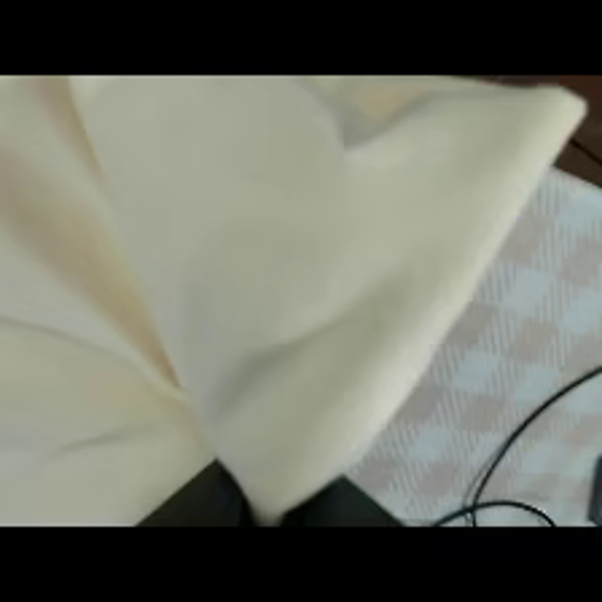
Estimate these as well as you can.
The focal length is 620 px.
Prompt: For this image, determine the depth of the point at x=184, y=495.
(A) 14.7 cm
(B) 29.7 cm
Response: (A)

